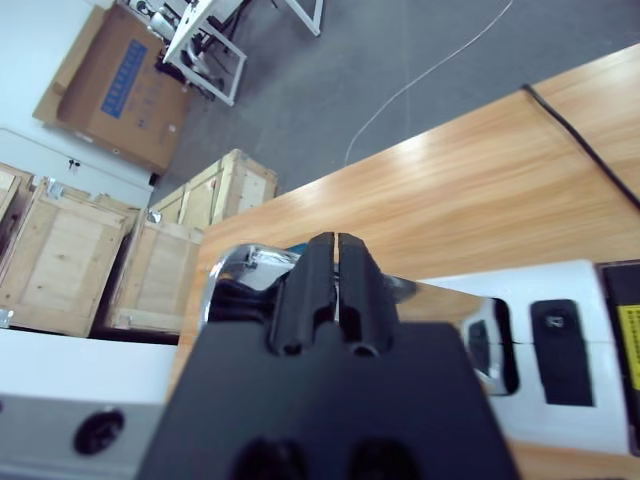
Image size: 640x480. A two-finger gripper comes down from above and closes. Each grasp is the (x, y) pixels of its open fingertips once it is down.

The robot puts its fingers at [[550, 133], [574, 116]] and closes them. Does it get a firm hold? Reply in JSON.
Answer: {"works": true}

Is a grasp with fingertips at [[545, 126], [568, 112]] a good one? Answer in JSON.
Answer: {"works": true}

